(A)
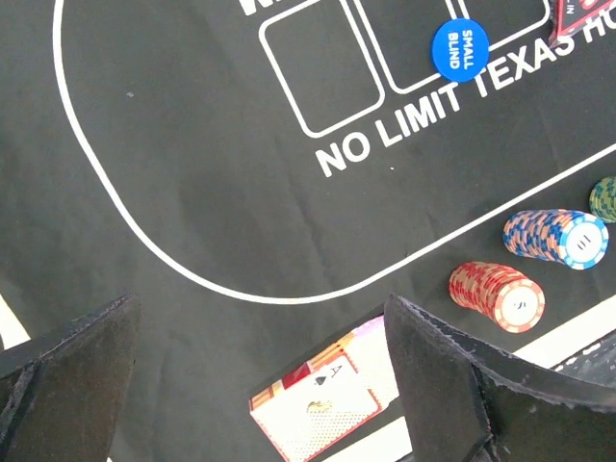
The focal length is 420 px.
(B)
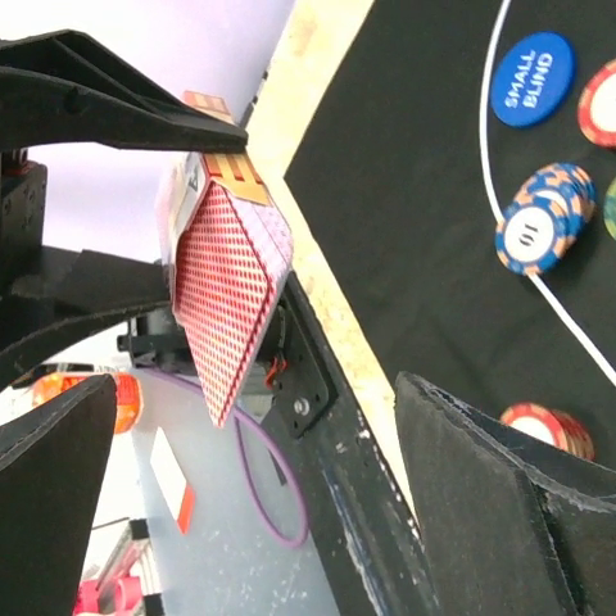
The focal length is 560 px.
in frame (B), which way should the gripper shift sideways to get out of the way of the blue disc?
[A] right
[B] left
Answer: B
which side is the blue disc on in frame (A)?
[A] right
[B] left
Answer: A
